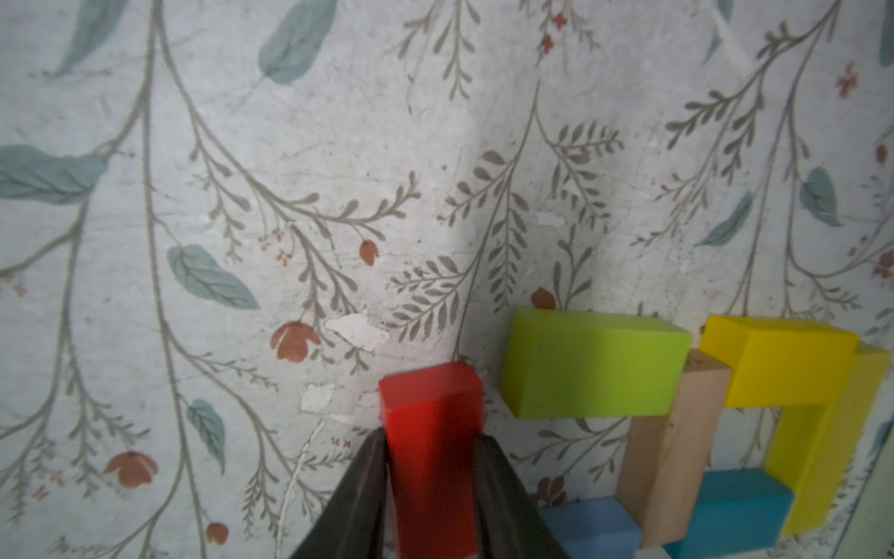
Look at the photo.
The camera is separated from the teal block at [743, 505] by 0.14 metres.
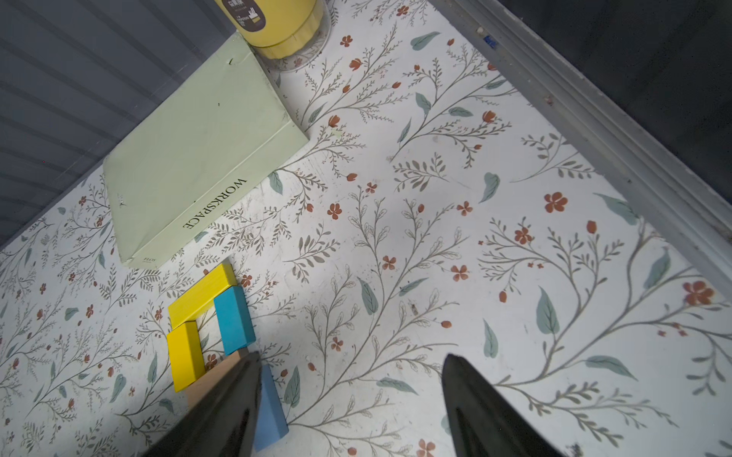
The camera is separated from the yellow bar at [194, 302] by 0.30 metres.
